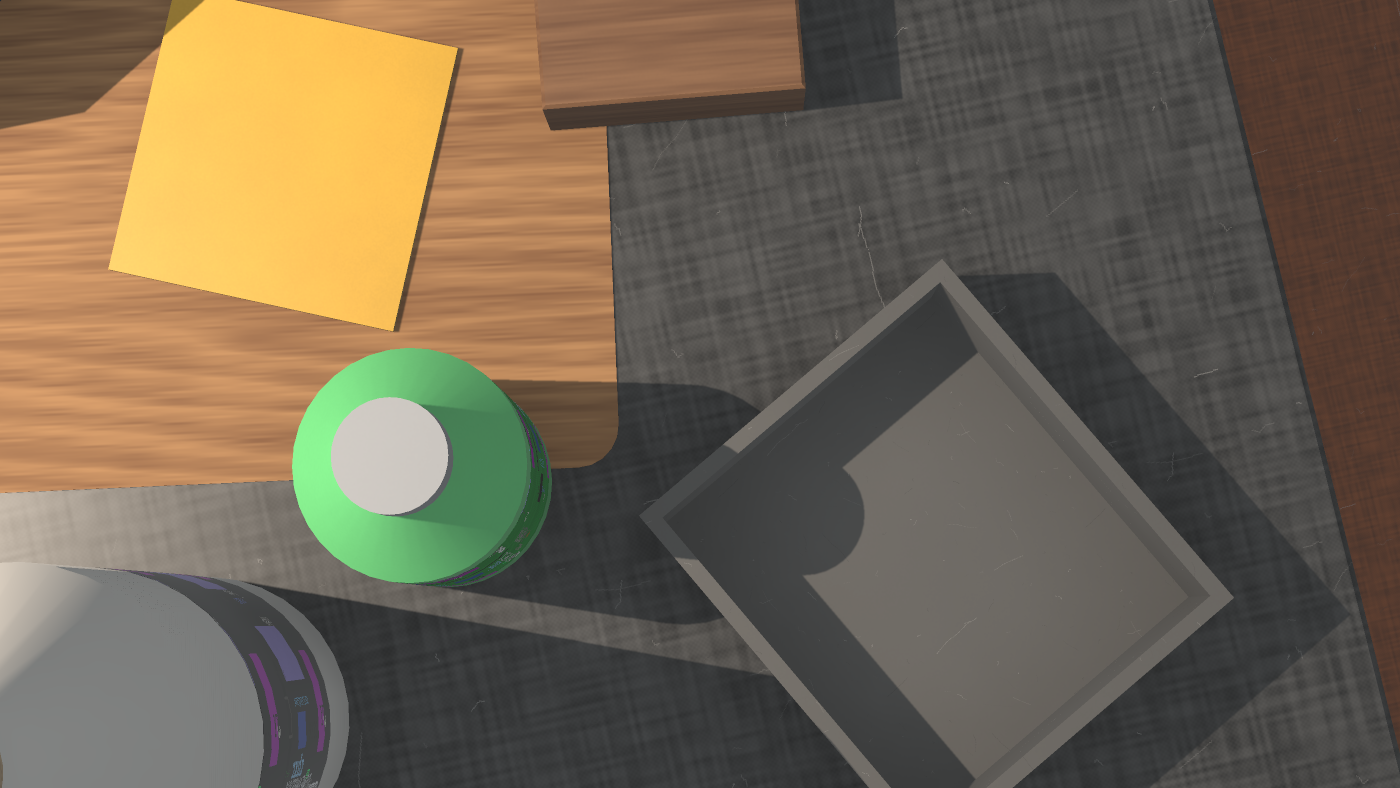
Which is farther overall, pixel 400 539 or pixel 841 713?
pixel 841 713

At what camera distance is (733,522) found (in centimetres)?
86.9

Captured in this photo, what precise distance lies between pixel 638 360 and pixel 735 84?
0.09 metres

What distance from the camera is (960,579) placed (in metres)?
0.87

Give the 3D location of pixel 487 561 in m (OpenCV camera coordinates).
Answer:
(-0.059, 0.047, 0.796)

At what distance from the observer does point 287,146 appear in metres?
0.88

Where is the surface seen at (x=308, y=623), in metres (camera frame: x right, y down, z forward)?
(-0.118, 0.069, 0.866)

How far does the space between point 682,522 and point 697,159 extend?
0.11 m

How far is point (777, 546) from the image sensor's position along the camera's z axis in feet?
2.85

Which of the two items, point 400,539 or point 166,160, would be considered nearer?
point 400,539

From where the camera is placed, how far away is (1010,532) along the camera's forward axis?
867 mm

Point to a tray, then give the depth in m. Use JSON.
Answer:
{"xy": [936, 550], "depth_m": 0.867}

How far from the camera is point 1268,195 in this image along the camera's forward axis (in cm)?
165.3

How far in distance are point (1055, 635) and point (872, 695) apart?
0.06 metres

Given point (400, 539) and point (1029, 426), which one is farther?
point (1029, 426)

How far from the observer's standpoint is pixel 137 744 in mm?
617

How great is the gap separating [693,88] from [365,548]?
17.7cm

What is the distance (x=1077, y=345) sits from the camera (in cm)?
87.4
